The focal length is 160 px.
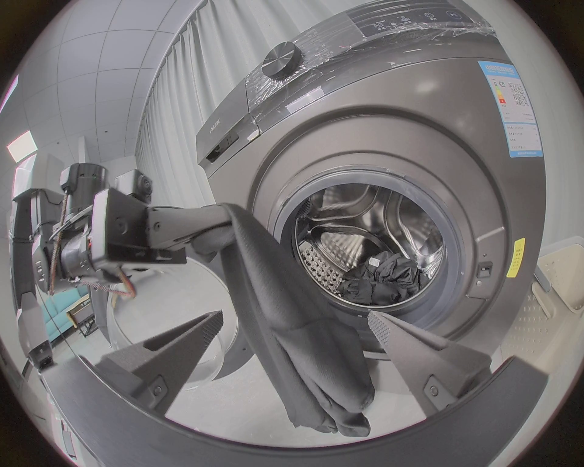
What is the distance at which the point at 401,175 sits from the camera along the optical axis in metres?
0.150

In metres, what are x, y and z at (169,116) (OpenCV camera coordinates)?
(-1.372, -1.293, 1.218)

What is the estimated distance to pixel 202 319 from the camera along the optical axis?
0.076 meters

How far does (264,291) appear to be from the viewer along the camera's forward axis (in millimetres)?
101

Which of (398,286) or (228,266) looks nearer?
(228,266)

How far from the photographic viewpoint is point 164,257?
0.112 meters

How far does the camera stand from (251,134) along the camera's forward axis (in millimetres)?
229

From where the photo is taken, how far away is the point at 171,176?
1.540 meters

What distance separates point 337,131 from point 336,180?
0.062 m

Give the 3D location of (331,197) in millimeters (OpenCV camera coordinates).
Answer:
(131, -121, 521)

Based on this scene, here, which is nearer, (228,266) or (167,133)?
(228,266)

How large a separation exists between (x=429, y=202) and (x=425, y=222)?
1.086ft

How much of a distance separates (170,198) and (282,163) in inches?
88.14

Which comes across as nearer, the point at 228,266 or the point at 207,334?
the point at 207,334

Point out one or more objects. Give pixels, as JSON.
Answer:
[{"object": "hanging garment", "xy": [292, 340]}, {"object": "drum", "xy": [380, 282]}]

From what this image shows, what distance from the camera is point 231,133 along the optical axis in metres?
0.243

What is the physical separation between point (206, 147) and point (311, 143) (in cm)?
24.4

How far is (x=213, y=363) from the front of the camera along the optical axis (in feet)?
0.962
